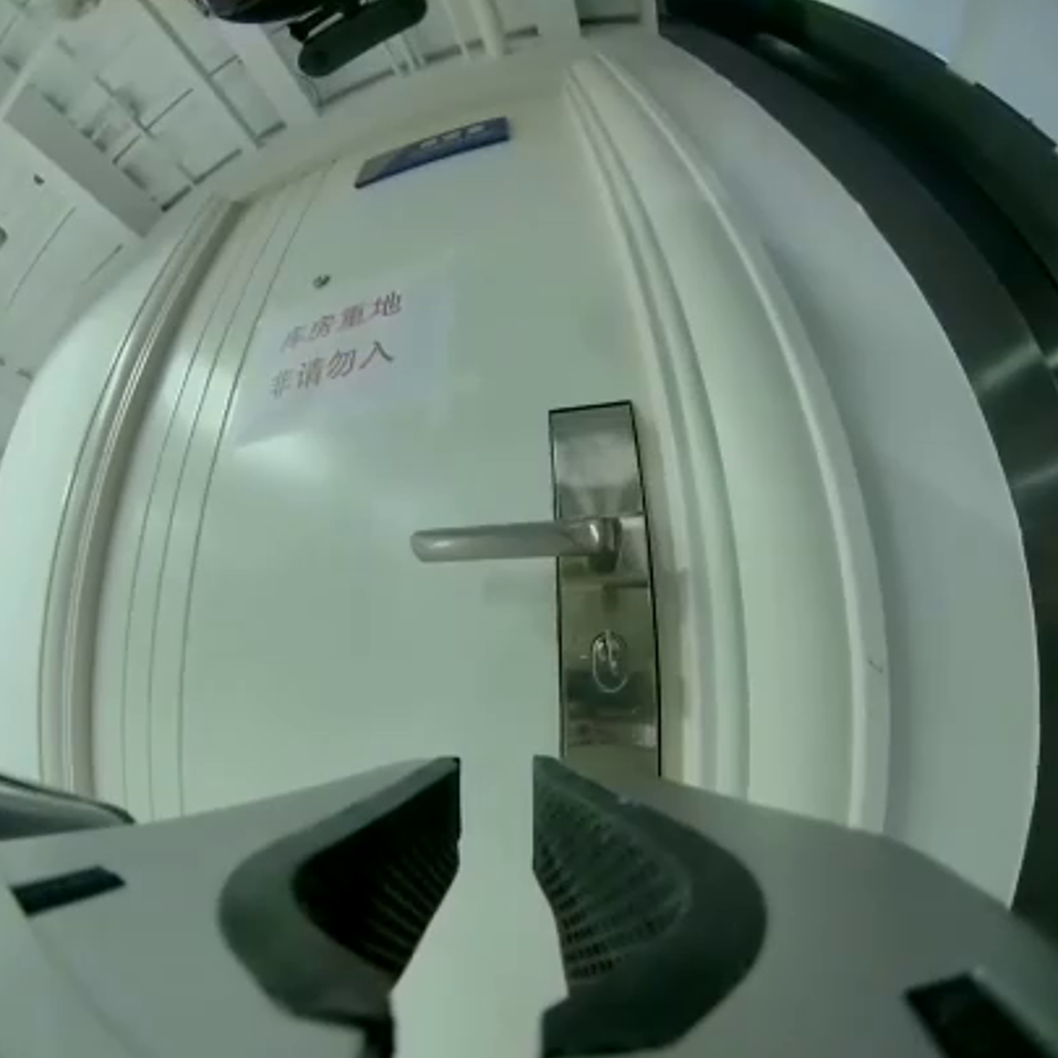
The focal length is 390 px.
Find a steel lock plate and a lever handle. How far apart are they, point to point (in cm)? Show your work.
Steel lock plate: at (602, 596), depth ≈ 27.2 cm
Lever handle: at (510, 544), depth ≈ 25.6 cm
Gap in the image plane ≈ 7.4 cm
Depth gap = 27.2 - 25.6 = 1.6 cm
Distance = √(gap in the image plane² + depth gap²) = √(7.4² + 1.6²) = 7.6 cm
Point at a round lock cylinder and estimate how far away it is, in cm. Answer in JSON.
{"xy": [607, 659], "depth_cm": 26.2}
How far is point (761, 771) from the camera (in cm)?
19.1
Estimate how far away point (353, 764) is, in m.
0.302
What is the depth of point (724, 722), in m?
0.210
